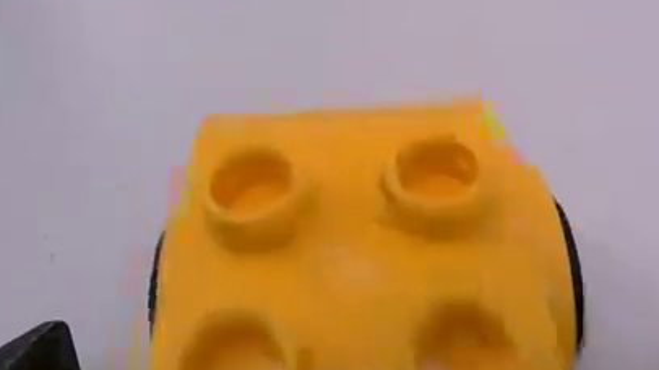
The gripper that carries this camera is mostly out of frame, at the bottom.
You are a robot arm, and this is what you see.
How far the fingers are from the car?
Looks like 1.1in.

